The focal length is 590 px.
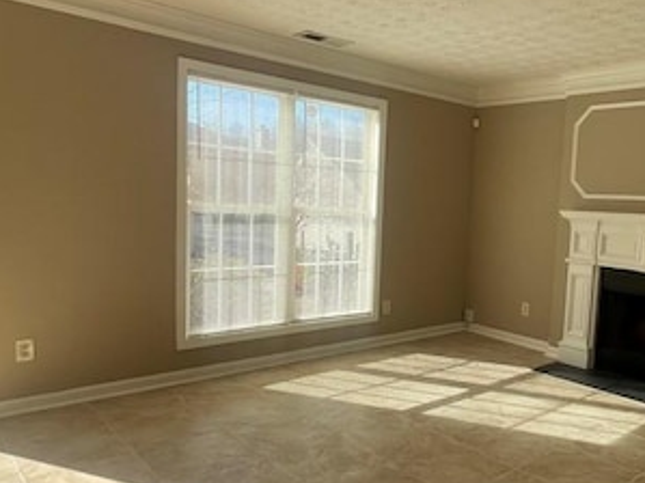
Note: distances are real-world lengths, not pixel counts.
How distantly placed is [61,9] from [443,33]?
2223mm

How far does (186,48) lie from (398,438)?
9.20 feet

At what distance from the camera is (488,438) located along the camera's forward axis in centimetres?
317

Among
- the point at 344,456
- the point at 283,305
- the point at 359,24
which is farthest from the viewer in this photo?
the point at 283,305

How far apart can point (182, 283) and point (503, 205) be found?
2.95 meters

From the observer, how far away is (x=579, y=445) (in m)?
3.04

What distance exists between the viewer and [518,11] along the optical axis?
3318 mm

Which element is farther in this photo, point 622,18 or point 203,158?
point 203,158

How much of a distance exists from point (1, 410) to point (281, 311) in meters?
1.83

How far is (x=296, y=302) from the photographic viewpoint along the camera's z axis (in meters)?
4.82

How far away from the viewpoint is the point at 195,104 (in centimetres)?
422

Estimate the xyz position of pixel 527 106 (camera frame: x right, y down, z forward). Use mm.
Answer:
(1893, -1234, 5219)

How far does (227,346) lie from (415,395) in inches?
56.4

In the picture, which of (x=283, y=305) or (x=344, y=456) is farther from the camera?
(x=283, y=305)

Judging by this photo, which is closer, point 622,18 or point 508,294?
point 622,18

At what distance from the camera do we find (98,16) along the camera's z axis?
387 centimetres

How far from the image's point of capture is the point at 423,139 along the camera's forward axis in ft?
17.4

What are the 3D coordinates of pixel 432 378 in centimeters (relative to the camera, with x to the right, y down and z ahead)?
(84, 103, 432)

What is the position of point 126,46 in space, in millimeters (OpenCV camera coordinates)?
(-1123, -1170, 3975)

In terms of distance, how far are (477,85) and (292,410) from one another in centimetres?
348

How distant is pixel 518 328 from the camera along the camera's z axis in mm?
5315

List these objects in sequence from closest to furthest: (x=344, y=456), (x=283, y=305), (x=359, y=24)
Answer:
(x=344, y=456) < (x=359, y=24) < (x=283, y=305)

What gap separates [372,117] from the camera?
5.02 metres
